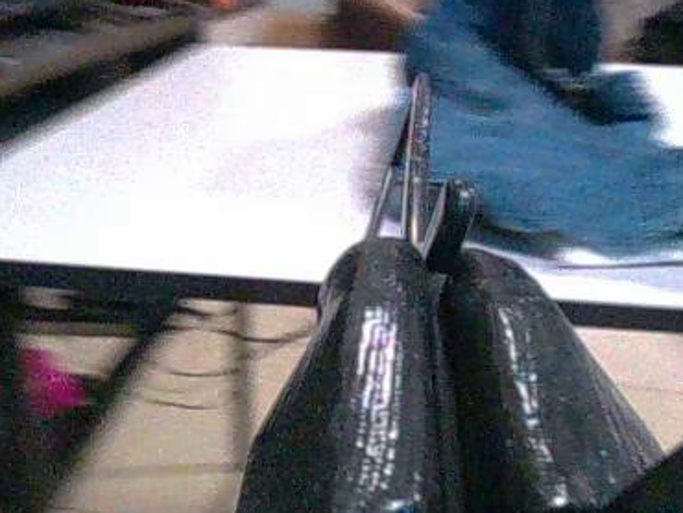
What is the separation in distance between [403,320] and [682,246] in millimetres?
396

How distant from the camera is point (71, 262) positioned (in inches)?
16.78

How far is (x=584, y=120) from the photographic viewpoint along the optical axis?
1.958 ft

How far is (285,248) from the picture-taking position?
43.8 cm

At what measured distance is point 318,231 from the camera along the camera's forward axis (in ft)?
1.512

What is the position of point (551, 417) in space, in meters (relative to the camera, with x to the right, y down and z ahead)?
(0.018, 0.014, 0.066)

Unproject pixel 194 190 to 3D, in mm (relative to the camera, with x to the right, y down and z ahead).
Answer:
(-100, -45, 516)

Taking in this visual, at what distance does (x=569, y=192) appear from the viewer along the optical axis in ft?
1.532

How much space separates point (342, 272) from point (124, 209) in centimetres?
42.4

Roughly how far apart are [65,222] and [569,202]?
311 mm

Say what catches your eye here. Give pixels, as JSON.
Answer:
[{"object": "thin dark wire hanger", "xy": [414, 167]}]

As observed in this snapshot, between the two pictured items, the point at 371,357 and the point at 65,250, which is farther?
the point at 65,250

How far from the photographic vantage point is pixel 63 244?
44.6 centimetres

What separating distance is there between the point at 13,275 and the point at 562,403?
1.401 ft

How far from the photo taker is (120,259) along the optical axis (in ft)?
1.404

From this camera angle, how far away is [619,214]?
1.463ft
